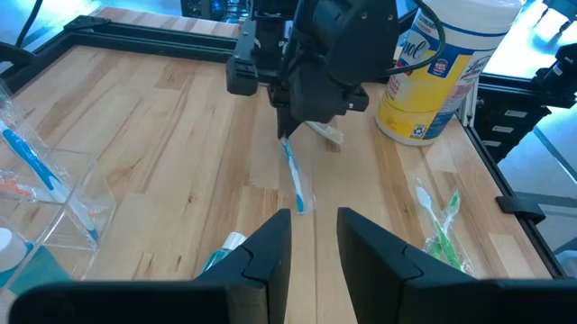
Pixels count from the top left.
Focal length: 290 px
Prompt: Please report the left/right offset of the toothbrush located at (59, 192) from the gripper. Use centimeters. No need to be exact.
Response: That's 22 centimeters left.

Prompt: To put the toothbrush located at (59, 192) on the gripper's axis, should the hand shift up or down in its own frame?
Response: Move the gripper down.

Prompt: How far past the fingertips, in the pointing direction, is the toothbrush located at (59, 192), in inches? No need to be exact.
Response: Looks like 6 inches.

